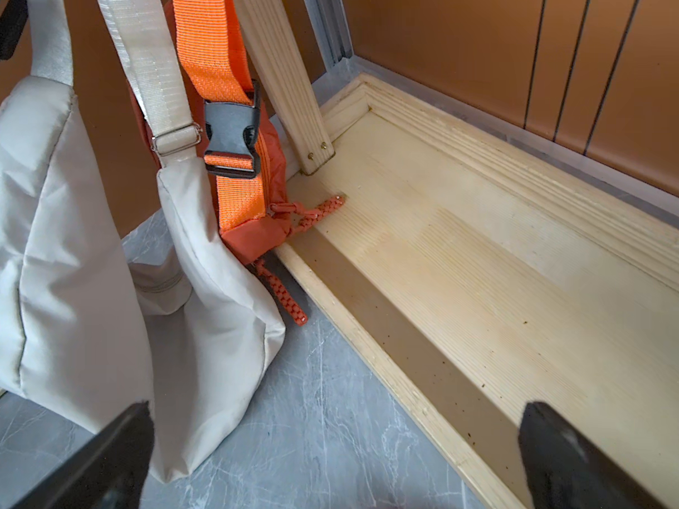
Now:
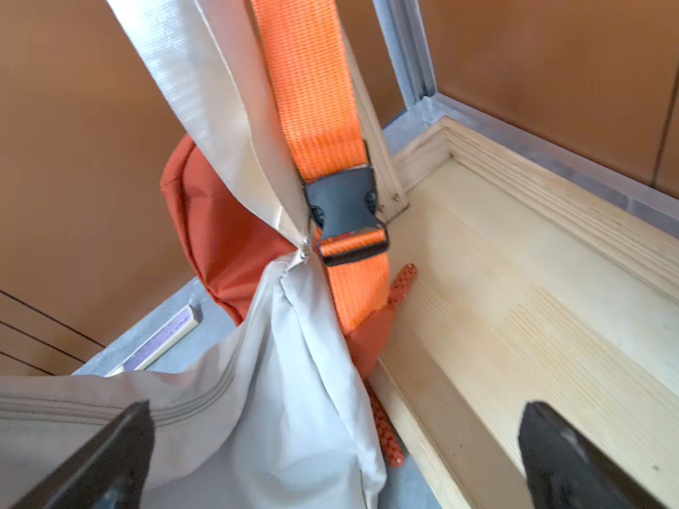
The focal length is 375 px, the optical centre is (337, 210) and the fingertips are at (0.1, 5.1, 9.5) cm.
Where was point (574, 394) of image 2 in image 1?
[471, 283]
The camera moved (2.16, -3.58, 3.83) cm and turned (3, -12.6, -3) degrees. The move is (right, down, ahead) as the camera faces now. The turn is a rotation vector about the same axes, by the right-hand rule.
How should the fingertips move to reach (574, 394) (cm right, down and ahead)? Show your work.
Match in image 1: (471, 283)
Lens distortion: small, but non-square pixels can throw off triangulation
Depth: about 27.4 cm
Right of the camera: about 17.4 cm
Down from the camera: about 12.6 cm
From the fingertips = (right, down, depth) - fingertips = (17.4, 12.6, 27.4) - (0.1, 5.1, 9.5) = (17.3, 7.5, 17.9) cm
Between the fingers? no
